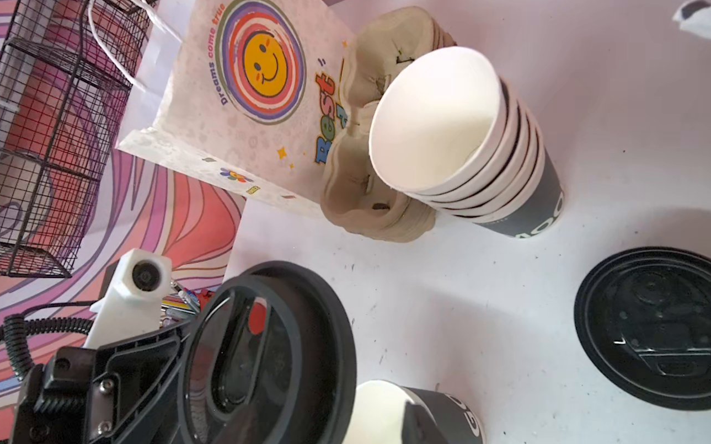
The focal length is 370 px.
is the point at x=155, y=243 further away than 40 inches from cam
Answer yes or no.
No
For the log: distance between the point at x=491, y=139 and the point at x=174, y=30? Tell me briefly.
Just about 14.8 inches.
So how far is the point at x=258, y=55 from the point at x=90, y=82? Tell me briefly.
About 13.0 inches, straight-line.
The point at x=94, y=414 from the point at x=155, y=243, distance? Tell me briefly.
It's about 19.9 inches.
